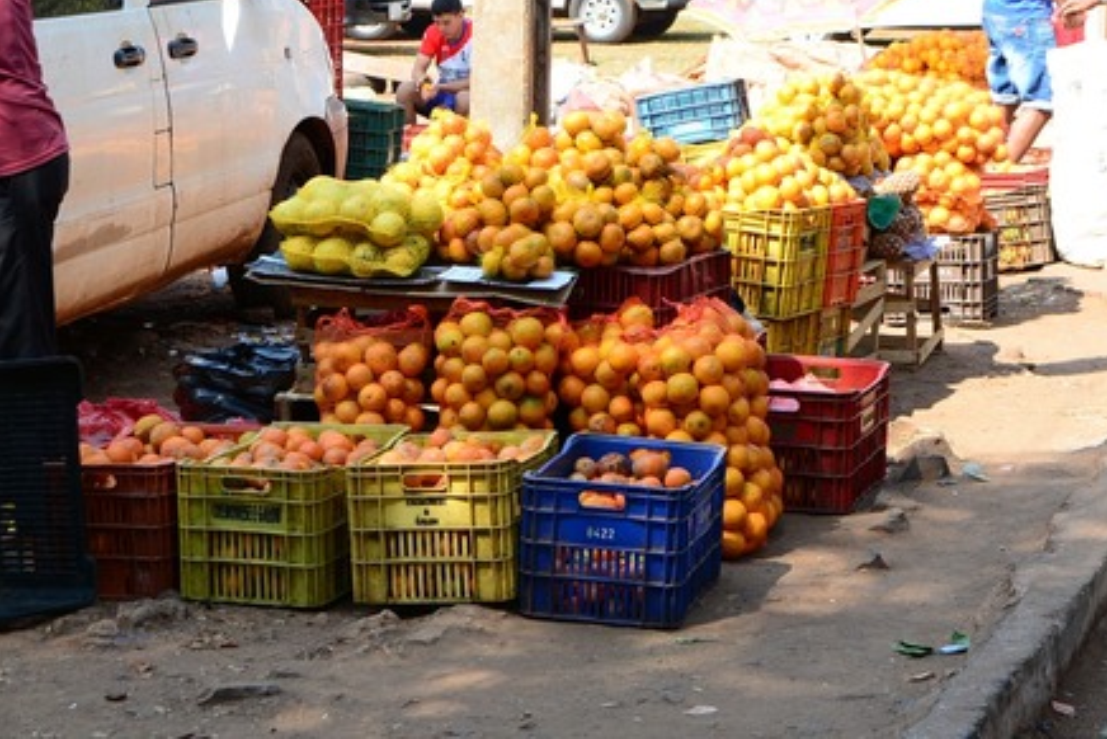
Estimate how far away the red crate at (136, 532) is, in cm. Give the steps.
Endpoints: (130, 464), (130, 599)
True size ≈ 38.0 cm
Apparent size = 599 − 464 = 135 px
Focal length ≈ 2110 px
Distance from the camera = focal length × true size ÷ apparent size = 2110 × 38.0 ÷ 135 = 593.9 cm
